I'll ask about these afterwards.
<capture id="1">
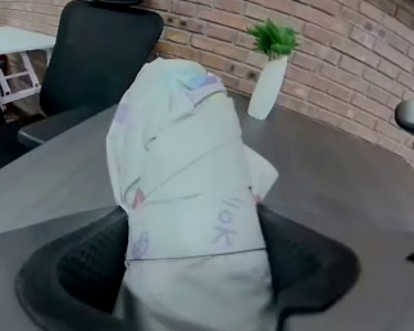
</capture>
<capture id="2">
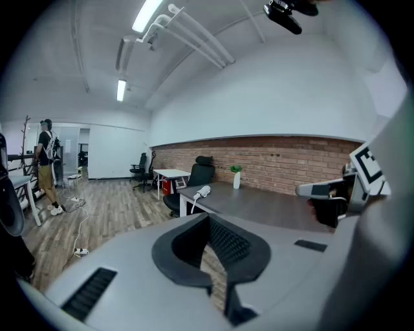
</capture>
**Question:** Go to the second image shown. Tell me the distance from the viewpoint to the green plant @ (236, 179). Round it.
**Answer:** 114 cm

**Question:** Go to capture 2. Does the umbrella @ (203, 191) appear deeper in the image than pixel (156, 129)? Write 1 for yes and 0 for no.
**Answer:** 0

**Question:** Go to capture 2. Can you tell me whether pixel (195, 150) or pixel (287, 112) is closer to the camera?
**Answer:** pixel (287, 112)

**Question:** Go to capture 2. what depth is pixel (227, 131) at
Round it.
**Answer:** 134 cm

